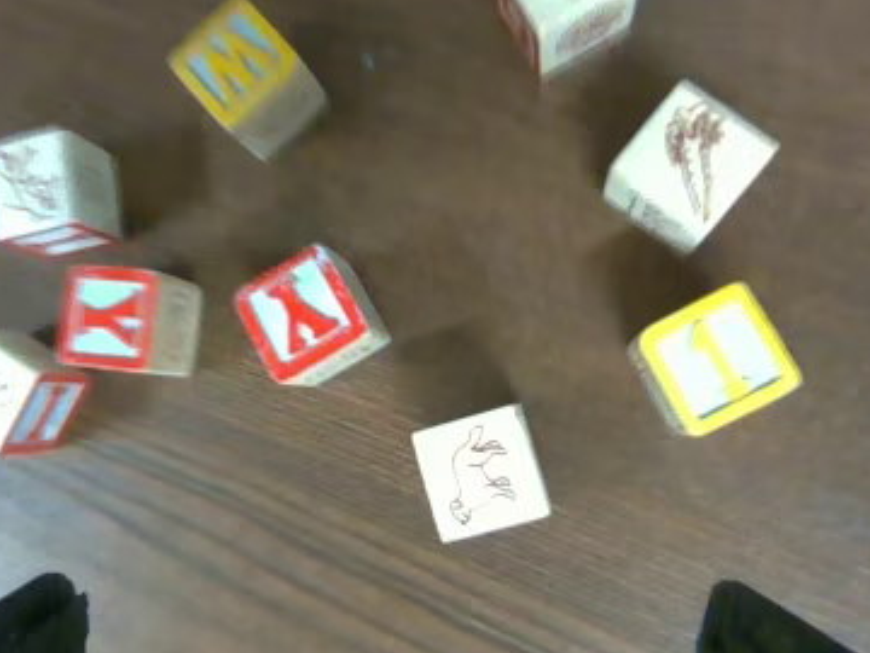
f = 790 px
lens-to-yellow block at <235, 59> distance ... 234 mm
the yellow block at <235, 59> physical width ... 31 mm
